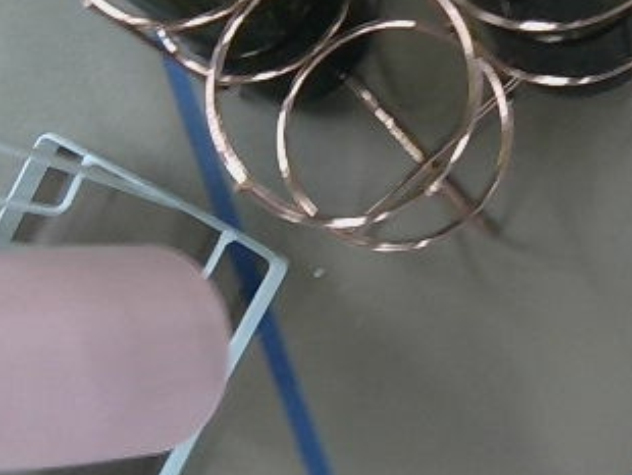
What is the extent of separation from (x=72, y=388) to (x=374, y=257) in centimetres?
15.6

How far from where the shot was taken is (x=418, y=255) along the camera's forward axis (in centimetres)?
39.2

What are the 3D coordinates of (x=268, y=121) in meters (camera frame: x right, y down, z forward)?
(-0.021, -0.051, 0.423)

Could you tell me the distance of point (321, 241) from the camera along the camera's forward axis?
0.407 metres

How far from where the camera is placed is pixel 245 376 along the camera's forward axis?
0.412 meters

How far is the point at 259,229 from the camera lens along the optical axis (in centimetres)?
41.7

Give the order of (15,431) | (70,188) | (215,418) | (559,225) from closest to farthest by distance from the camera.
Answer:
(15,431) < (559,225) < (215,418) < (70,188)

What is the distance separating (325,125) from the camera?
0.413 m

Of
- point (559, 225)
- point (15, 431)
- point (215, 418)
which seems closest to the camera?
point (15, 431)

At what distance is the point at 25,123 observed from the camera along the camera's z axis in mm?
465

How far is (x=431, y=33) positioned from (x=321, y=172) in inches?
2.96

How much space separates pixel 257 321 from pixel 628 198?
6.44 inches

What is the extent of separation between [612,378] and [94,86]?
0.268 m

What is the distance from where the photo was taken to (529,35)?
0.313m

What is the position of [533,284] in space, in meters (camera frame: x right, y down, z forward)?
(0.087, 0.019, 0.374)

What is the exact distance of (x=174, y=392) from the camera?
31.0cm

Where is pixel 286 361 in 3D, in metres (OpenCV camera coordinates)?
(-0.012, 0.053, 0.406)

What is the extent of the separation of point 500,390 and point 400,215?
8.3 cm

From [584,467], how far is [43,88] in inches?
11.81

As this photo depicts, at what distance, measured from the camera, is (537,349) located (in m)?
0.371

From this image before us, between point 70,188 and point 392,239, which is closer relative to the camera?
point 392,239

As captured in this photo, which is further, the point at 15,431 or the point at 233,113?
the point at 233,113

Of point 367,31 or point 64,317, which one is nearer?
point 64,317
